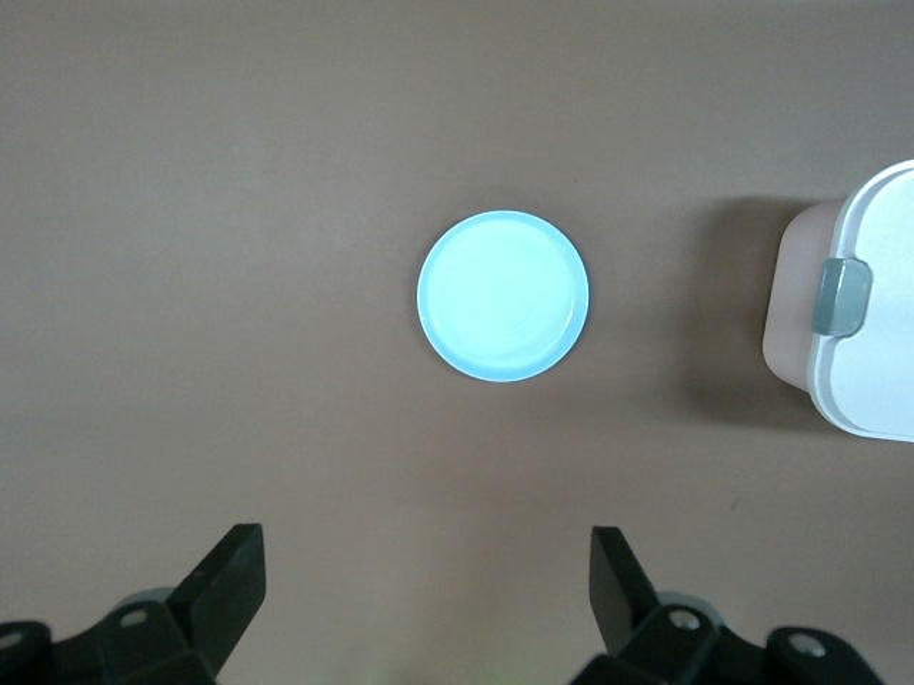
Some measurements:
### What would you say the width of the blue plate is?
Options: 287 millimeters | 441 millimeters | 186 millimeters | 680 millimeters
186 millimeters

